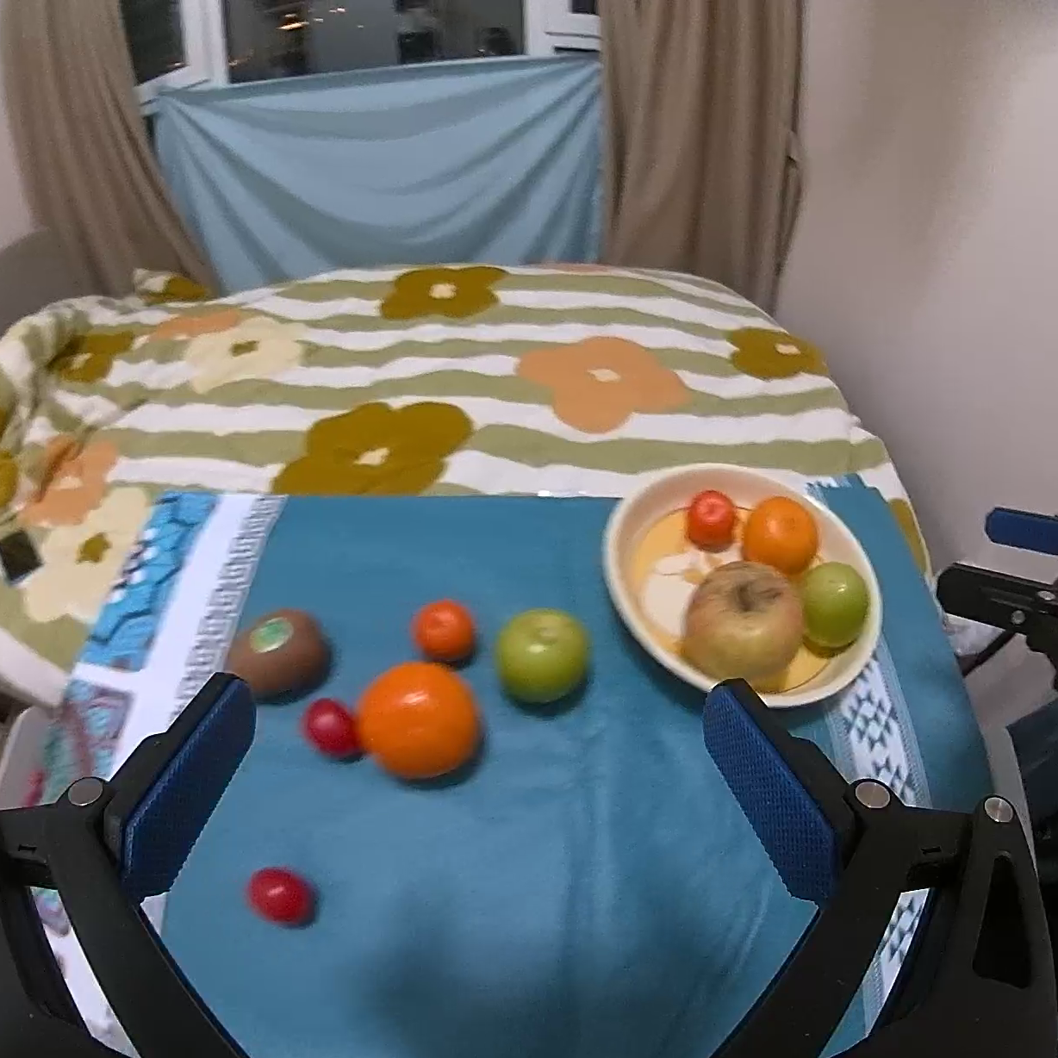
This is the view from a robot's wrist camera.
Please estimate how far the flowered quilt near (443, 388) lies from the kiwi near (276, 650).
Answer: ~63.5 centimeters
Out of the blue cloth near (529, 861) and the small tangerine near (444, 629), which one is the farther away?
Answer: The small tangerine
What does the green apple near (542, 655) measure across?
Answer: ~5.0 centimeters
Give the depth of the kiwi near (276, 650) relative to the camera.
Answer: ~28.1 centimeters
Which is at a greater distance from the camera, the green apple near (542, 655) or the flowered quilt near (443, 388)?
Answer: The flowered quilt
